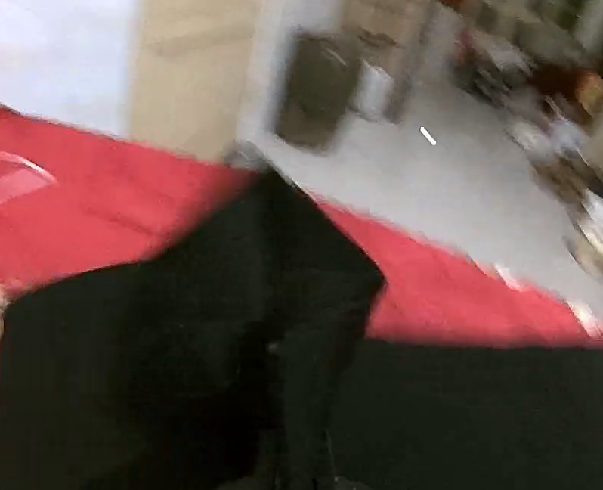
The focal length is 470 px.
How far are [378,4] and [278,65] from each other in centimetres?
104.1

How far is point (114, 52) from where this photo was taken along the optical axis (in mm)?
757

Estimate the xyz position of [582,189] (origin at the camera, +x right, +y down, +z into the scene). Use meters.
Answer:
(1.699, -0.400, 2.454)

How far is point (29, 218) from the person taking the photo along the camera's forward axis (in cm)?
30.2

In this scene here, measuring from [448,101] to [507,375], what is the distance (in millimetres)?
3918

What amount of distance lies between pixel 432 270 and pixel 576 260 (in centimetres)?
195.3

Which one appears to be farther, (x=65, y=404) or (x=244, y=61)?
(x=244, y=61)

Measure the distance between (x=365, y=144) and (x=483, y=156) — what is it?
37.94 inches

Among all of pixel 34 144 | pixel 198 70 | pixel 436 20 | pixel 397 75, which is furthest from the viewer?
pixel 436 20

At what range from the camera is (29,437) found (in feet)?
0.546

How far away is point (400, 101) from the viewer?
9.062 ft

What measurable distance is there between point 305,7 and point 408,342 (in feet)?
6.353

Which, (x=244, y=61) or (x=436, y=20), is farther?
(x=436, y=20)

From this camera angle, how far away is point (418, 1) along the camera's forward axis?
7.614 feet

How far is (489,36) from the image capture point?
4340 millimetres

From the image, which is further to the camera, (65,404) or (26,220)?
(26,220)

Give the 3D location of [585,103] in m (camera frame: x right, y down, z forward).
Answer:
(2.201, -1.192, 3.045)

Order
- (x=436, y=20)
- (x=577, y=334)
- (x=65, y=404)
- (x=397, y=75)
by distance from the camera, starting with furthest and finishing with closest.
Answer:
(x=436, y=20) > (x=397, y=75) > (x=577, y=334) > (x=65, y=404)

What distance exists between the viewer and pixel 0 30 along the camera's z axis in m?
0.467

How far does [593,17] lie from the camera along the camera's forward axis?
360.9 centimetres

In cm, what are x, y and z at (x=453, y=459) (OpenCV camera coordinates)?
(8.2, 11.0, 21.7)

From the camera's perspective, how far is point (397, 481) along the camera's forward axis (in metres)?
0.201

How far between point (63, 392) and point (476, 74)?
492.5 cm
